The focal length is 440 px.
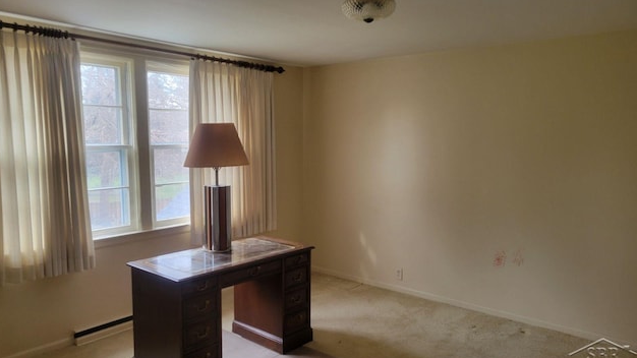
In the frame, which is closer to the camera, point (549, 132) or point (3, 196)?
point (3, 196)

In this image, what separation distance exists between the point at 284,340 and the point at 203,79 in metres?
2.30

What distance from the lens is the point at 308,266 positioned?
3.31 m

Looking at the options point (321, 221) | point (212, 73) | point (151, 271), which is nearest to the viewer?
point (151, 271)

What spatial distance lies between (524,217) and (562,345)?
99 cm

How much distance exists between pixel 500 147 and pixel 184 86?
9.12ft

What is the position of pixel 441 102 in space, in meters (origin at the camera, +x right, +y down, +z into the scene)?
(1.11, -0.70, 4.02)

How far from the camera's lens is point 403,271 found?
4.37m

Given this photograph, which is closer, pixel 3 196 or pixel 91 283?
pixel 3 196

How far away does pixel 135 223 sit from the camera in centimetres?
364

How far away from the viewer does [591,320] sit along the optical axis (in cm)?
337

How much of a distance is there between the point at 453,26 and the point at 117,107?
2.59 metres

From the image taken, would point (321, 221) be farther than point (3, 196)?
Yes

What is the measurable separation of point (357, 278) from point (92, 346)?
2.56 meters

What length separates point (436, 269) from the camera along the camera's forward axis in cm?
416

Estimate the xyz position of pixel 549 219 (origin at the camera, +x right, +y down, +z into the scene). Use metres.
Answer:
(1.84, 0.32, 3.52)

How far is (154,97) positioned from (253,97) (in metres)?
0.98

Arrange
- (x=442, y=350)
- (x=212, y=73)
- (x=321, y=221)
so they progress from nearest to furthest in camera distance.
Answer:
(x=442, y=350)
(x=212, y=73)
(x=321, y=221)

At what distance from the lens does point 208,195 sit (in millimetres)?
3064

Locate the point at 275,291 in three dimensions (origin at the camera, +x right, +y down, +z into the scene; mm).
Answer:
(-310, 807, 3175)

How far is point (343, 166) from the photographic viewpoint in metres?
4.78

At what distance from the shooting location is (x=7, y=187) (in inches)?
111

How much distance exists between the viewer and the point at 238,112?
4208mm
